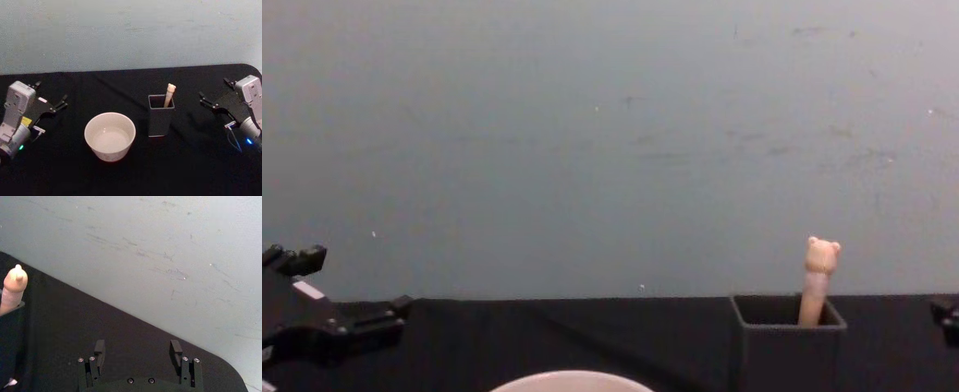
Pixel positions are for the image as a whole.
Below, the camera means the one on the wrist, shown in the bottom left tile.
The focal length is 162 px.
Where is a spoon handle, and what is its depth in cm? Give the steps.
Location: (14, 288)
Edges: (11, 311), (18, 264)
Size in the image = √((18 - 11)² + (311 - 264)²) = 48 px
Physical size ≈ 4.6 cm
Depth = focal length · physical size / size in the image = 162 · 4.6 / 48 = 15.5 cm
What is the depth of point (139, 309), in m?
0.446
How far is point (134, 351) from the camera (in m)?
0.347
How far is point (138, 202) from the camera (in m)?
0.355
